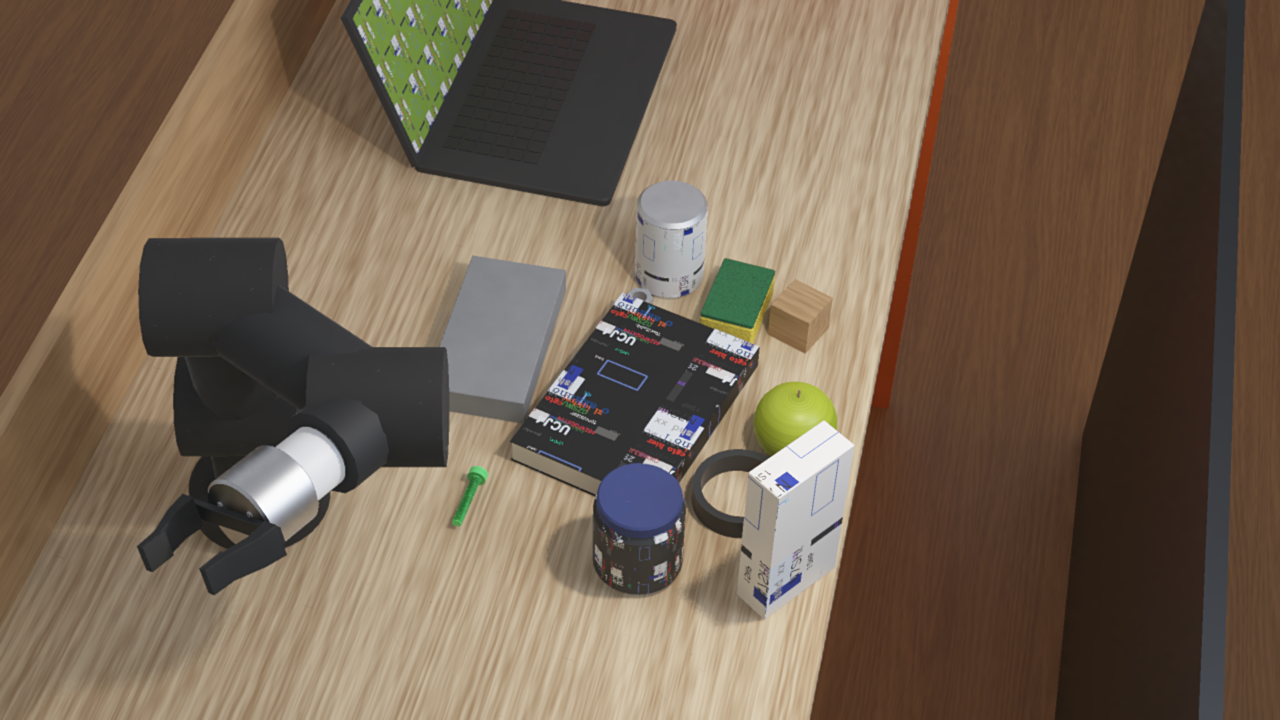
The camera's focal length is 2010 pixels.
Seen from the camera, the sponge at (738, 299) lies at a depth of 2.1m.
As far as I can tell, the block at (800, 316) is 2.1m from the camera.
The block at (800, 316) and the box at (793, 518) are 0.3m apart.
A straight line from the book at (635, 397) to pixel (849, 566) would be 1.1m long.
